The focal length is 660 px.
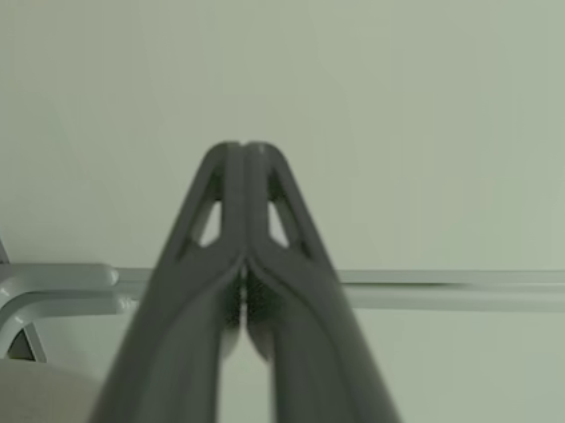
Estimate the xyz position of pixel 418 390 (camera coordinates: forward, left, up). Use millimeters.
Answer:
(1051, -205, -267)

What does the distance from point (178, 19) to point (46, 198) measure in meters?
0.33

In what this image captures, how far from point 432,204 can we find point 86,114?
17.12 inches

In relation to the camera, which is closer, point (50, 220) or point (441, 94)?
point (441, 94)

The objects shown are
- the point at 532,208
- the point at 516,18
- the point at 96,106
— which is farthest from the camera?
the point at 532,208

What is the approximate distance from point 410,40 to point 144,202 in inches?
15.33

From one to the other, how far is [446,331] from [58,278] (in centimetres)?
55.1

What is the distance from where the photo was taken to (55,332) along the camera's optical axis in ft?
3.42

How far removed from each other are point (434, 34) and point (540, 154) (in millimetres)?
205

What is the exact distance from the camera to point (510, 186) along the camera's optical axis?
80.2cm

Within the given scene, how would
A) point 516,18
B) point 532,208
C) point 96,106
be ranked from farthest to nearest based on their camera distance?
point 532,208 > point 96,106 > point 516,18

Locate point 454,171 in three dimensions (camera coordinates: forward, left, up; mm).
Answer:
(792, -203, 50)

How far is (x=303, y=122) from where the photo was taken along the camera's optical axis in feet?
2.46

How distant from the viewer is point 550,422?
109.9 centimetres

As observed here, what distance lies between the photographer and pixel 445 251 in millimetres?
888

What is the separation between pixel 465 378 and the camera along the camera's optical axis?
102.9 cm

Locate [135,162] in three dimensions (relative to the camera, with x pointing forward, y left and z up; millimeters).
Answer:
(794, 180, 61)

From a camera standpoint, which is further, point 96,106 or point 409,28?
point 96,106

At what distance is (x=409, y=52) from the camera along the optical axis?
683mm

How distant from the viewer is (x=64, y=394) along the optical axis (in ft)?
2.27

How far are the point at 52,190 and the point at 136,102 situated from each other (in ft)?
0.62

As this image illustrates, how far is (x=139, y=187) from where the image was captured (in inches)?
32.36
